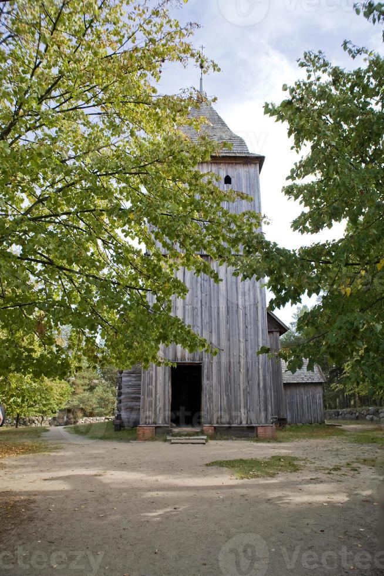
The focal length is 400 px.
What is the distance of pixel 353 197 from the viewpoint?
5.07 meters

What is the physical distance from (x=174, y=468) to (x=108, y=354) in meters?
3.56

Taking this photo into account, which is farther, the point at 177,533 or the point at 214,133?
the point at 214,133

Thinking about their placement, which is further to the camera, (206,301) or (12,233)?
(206,301)

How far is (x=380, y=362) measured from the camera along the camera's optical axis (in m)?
4.19

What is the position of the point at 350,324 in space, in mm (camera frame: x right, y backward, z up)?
(1704, -4352, -389)

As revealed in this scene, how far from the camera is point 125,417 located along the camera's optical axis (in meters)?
18.3

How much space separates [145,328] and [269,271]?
6.64ft

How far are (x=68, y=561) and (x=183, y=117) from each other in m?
6.41

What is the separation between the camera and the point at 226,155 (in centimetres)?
1714

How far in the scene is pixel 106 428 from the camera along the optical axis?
2127 cm

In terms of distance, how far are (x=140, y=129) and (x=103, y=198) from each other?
1910 millimetres

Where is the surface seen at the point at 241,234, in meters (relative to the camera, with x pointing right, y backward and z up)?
(0.70, -5.71, 0.76)

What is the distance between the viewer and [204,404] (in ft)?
49.5

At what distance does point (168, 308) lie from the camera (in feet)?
21.2

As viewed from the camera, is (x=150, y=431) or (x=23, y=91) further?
(x=150, y=431)

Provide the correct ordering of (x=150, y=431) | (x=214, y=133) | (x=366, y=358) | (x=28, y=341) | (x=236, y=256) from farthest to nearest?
1. (x=214, y=133)
2. (x=150, y=431)
3. (x=28, y=341)
4. (x=236, y=256)
5. (x=366, y=358)

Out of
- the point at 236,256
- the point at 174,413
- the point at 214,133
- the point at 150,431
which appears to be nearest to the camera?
the point at 236,256

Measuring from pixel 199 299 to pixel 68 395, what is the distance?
1139 centimetres

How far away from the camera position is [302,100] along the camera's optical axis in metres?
5.69

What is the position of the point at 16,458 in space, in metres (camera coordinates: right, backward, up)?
(-4.75, -10.92, -4.59)

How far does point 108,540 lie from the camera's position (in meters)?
4.55

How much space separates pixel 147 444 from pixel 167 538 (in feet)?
29.8
